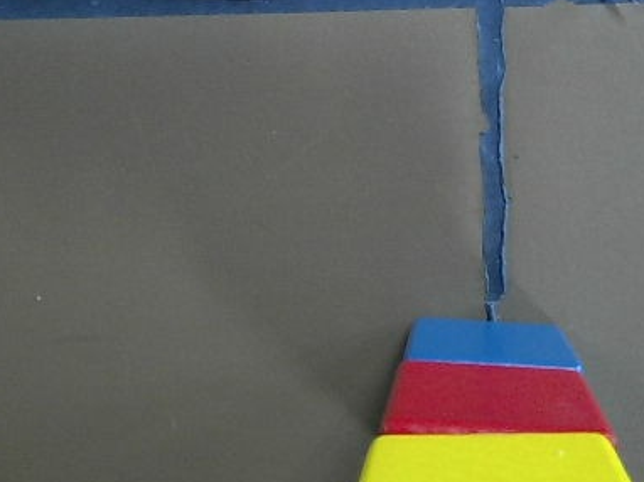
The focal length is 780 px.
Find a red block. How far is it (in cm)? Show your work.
Location: (435, 398)
Endpoints: (392, 397), (598, 403)
Apparent size = sqrt((598 - 392)^2 + (403 - 397)^2) = 206 px
True size: about 5.0 cm
Depth = focal length * true size / apparent size = 780 * 5.0 / 206 = 18.9 cm
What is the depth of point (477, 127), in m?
0.267
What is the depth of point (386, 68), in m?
0.268
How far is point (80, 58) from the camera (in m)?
0.268
